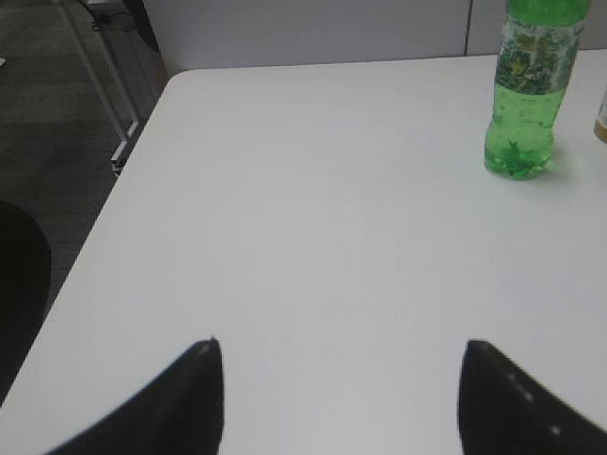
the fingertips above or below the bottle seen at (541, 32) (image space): below
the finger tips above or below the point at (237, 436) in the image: above
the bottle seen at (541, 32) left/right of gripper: right
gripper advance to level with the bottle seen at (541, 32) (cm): 29.4
